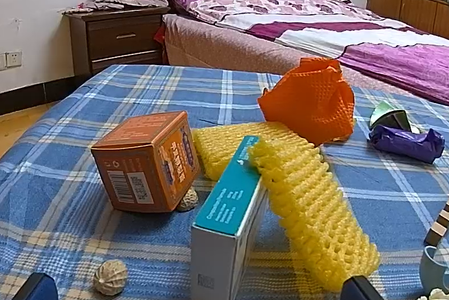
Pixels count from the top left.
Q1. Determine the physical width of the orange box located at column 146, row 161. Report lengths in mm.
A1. 61 millimeters

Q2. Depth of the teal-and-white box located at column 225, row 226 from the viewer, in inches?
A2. 5.3 inches

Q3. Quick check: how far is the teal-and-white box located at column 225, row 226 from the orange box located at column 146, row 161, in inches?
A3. 2.8 inches

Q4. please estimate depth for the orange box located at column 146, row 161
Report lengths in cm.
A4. 18.7 centimeters

